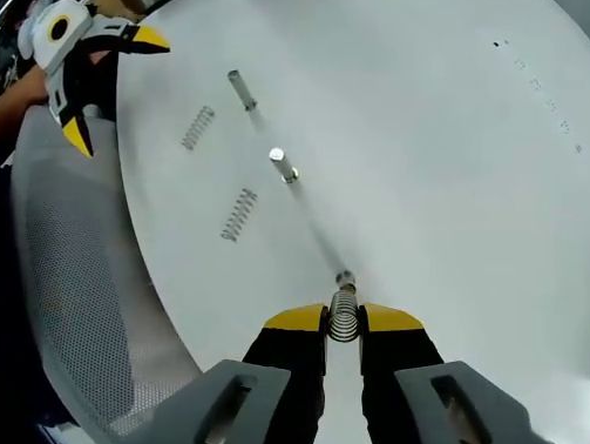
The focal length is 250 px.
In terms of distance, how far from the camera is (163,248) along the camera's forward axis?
25.6 cm

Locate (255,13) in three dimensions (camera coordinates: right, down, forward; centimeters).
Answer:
(-7.8, -31.6, 28.4)

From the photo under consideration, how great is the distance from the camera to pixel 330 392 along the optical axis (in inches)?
8.24

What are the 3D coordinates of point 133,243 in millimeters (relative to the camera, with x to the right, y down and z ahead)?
(-216, 34, 279)

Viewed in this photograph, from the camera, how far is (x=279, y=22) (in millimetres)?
272

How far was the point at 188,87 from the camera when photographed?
28.0cm

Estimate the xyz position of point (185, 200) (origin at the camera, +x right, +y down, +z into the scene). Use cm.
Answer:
(-12.2, -2.1, 25.7)

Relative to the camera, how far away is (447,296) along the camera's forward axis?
0.659 ft

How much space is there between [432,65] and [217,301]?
36.9cm

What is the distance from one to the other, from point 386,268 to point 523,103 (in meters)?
0.299

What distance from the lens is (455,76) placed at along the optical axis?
0.222 meters

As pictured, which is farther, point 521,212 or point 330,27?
point 330,27

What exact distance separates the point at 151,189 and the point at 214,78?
0.161 metres

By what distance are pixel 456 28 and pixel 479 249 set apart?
1.071 ft

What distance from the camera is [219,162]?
0.255m

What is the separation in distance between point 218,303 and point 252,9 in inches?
16.35

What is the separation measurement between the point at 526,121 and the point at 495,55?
118mm

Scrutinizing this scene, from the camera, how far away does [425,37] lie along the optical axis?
0.234 meters

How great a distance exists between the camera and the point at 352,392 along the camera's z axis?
206 mm

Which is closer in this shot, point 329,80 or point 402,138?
point 402,138

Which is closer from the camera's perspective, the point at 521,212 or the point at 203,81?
the point at 521,212
